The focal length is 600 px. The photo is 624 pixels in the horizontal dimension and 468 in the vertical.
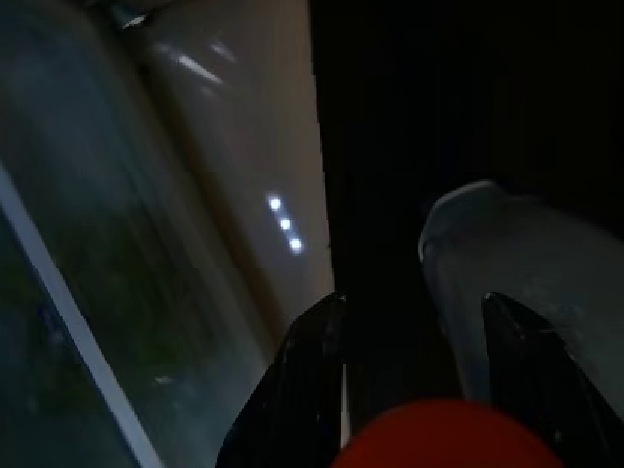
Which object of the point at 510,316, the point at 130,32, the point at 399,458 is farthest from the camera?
the point at 130,32

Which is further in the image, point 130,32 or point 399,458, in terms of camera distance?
point 130,32

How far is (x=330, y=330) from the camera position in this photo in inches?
3.62

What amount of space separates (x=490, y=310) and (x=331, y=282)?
0.49m

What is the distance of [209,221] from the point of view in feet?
1.88

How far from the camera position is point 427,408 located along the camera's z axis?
0.07m

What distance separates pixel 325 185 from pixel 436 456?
525 mm

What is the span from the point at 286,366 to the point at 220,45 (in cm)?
53.1

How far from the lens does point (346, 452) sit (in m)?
0.07

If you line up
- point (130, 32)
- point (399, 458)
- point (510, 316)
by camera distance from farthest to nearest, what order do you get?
point (130, 32) → point (510, 316) → point (399, 458)

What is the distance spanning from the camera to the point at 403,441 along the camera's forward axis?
67 mm

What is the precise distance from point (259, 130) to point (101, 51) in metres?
0.15

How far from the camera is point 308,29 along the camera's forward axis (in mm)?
572

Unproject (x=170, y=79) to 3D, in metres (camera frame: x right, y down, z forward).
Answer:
(-0.129, -0.144, 0.578)

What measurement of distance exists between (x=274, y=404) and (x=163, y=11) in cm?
57.3

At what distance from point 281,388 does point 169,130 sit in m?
0.52

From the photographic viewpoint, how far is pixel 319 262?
0.59m

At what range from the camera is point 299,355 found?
0.283 feet

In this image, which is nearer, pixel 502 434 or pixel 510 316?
pixel 502 434

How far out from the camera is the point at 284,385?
0.08 m

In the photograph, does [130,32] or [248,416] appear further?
[130,32]

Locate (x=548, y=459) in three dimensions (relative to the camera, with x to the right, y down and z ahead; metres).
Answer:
(0.026, 0.025, 0.064)

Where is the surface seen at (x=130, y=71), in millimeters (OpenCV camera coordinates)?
(-160, -145, 556)
